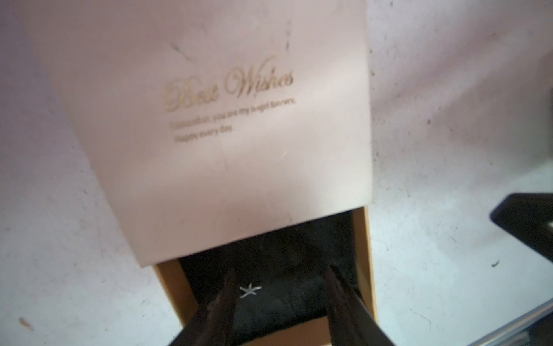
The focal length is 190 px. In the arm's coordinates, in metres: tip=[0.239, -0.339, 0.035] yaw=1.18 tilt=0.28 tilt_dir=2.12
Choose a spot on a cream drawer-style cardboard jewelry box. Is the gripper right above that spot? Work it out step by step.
Cream drawer-style cardboard jewelry box: pixel (214, 96)
Going straight down, the gripper lands at: (272, 254)
Gap right in the picture ≈ -0.021 m
Gap up in the picture ≈ 0.078 m
Picture right, in the arm's axes = (cos(yaw), sin(yaw)) = (cos(1.18), sin(1.18)) = (0.381, 0.925)
Picture up, in the arm's axes = (-sin(yaw), cos(yaw)) = (-0.925, 0.381)
Move = gap right × picture right + gap up × picture up = -0.021 × (0.381, 0.925) + 0.078 × (-0.925, 0.381) = (-0.080, 0.010) m
New position = tip + move = (0.239, -0.339) + (-0.080, 0.010) = (0.159, -0.329) m
Distance to move = √((-0.080)² + 0.010²) = 0.081 m
Lined up (within 0.02 m)? 0.081 ≥ 0.02, so no
